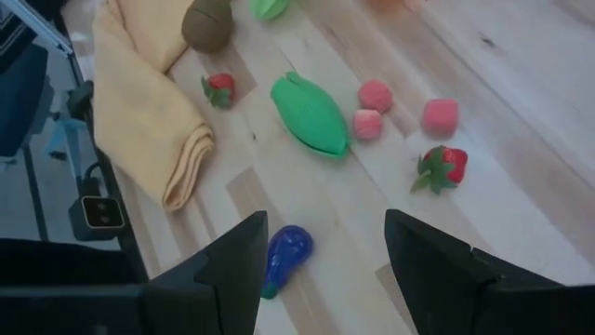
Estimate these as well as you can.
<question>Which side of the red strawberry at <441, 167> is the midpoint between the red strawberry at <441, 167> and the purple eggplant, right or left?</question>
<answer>left</answer>
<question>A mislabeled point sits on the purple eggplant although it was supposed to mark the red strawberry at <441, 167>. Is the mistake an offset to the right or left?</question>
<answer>left</answer>
